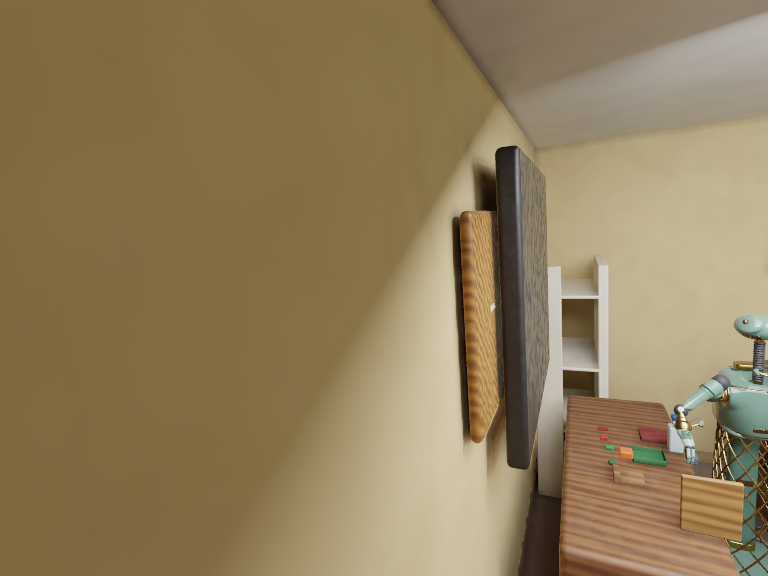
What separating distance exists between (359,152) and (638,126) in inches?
116.48

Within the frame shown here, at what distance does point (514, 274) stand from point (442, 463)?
65.1cm

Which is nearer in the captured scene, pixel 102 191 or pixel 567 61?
pixel 102 191

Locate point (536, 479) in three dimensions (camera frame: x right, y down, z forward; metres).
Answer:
(1.200, 1.507, 3.268)

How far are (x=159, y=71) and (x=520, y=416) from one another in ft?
4.708

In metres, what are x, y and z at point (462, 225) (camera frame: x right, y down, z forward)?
(0.219, -0.175, 1.160)

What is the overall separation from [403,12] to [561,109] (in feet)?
5.511

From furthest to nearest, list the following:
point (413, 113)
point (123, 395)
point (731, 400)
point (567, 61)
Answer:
point (731, 400) → point (567, 61) → point (413, 113) → point (123, 395)

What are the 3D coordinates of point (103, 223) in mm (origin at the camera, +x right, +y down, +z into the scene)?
(-212, -49, 313)

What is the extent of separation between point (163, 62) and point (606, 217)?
140.87 inches

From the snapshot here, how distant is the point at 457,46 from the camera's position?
4.126ft

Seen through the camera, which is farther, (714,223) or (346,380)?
(714,223)

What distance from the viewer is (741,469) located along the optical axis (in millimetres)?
2163

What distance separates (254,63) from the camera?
1.517 ft

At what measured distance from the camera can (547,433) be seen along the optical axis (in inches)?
117.44

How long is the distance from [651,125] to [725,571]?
2.642 m

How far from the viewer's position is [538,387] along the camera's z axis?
1.840 meters

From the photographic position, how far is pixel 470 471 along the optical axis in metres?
1.353

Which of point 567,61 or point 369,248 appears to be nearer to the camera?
point 369,248

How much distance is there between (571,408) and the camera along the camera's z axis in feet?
8.467

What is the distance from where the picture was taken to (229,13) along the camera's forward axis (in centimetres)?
43.0

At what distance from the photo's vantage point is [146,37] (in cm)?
34.6

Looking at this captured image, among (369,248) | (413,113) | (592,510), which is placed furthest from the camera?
(592,510)
